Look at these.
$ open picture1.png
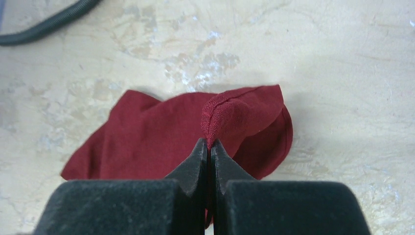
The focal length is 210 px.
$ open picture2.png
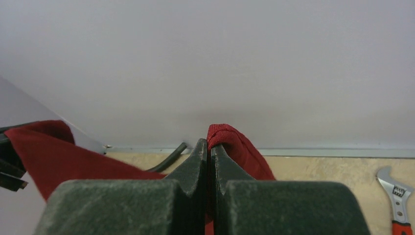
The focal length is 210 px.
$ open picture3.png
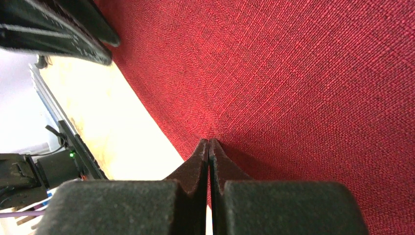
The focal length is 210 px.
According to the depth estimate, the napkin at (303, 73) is 9.7 cm from the camera.
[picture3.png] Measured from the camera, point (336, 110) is 9.2 cm away.
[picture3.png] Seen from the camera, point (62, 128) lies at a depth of 44.8 cm.
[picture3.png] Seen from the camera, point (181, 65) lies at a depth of 15.2 cm.
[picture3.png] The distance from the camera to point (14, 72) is 50.9 cm.
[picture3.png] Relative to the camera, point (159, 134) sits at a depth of 20.4 cm.
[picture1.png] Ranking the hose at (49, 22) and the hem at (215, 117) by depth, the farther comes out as the hose.
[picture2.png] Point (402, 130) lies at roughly 46.9 cm from the camera.
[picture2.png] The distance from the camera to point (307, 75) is 39.9 cm.
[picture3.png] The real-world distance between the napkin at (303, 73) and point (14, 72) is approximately 67.0 cm.
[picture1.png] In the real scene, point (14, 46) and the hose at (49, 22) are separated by 15.1 cm, point to point.
